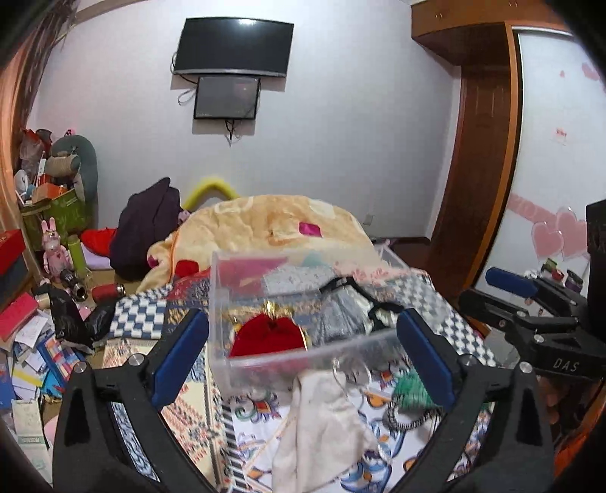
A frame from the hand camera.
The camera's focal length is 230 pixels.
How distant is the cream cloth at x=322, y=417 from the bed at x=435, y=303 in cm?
18.4 cm.
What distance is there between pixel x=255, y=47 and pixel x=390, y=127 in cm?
120.8 cm.
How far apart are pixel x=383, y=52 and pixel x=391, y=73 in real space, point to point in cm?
20.2 cm.
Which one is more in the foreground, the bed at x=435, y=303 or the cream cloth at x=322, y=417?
The cream cloth.
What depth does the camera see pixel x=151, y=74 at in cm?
94.8 cm.
